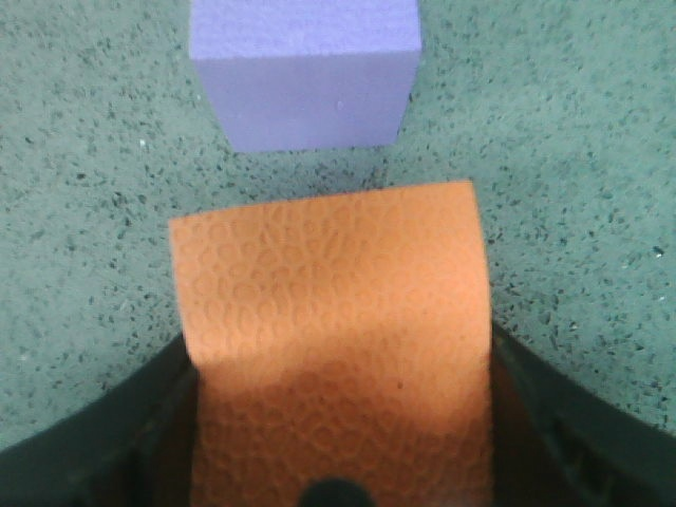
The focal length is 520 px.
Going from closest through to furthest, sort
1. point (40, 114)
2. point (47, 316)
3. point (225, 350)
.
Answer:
1. point (225, 350)
2. point (47, 316)
3. point (40, 114)

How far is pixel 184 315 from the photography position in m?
0.094

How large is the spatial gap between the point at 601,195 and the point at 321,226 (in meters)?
0.130

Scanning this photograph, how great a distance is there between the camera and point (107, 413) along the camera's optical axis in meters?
0.077

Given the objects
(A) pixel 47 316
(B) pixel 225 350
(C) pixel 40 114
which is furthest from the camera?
(C) pixel 40 114

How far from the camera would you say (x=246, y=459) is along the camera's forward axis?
9.1 cm

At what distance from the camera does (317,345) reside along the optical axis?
94mm

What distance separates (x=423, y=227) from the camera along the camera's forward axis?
9.9 cm

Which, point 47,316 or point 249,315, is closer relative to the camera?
point 249,315

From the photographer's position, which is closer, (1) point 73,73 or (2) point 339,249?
(2) point 339,249

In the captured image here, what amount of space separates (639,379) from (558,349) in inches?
1.05

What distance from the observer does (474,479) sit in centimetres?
9.4

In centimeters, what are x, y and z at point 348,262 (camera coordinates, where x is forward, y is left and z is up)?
(9.7, -0.2, -0.6)

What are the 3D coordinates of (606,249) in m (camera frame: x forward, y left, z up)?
(0.179, -0.092, -0.007)

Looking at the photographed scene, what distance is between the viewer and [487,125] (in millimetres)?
192

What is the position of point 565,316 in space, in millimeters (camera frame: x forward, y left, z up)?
(173, -75, -29)

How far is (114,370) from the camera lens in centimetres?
16.8

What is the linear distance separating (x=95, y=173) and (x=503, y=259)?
0.481 feet

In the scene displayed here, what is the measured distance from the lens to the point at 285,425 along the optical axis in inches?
3.61

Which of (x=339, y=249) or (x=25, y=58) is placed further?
(x=25, y=58)

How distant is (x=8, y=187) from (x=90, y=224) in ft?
0.110

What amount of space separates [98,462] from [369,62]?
10.8 centimetres

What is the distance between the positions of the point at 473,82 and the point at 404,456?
0.147 metres
